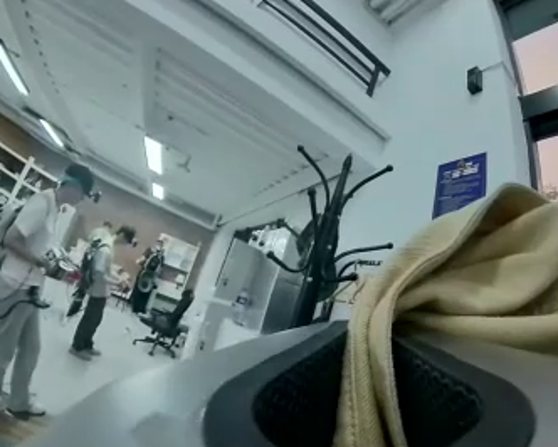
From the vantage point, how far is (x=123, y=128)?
137.85 inches

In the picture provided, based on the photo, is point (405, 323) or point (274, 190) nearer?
point (405, 323)

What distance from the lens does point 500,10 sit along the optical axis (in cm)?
134.3

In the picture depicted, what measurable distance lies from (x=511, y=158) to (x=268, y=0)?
2203 millimetres

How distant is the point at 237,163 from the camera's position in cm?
335.0

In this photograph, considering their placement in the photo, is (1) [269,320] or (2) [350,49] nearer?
(1) [269,320]

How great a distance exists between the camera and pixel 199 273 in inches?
225.25

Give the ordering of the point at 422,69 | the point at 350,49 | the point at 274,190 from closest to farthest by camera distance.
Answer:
the point at 422,69
the point at 350,49
the point at 274,190

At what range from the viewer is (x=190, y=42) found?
51.99 inches

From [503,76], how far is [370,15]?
2.371m

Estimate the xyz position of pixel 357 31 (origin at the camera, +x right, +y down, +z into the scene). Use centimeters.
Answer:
(77.0, -220.8, 233.3)

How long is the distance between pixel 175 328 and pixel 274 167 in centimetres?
295.5

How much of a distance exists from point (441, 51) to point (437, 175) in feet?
4.530

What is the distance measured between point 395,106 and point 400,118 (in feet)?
0.767

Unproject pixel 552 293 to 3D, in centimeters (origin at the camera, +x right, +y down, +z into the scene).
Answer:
(13.6, 4.2, 8.1)

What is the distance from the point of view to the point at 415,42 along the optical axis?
2.020 m

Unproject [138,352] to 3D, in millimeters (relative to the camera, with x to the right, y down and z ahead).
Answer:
(-2181, 1913, 3662)

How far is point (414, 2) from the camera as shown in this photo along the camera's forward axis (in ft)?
6.914

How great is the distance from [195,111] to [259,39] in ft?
4.348

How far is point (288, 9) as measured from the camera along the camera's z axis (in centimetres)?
182.7

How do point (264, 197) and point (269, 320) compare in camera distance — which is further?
point (264, 197)

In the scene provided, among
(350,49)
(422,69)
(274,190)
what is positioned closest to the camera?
(422,69)

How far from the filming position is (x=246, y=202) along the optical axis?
4730 mm
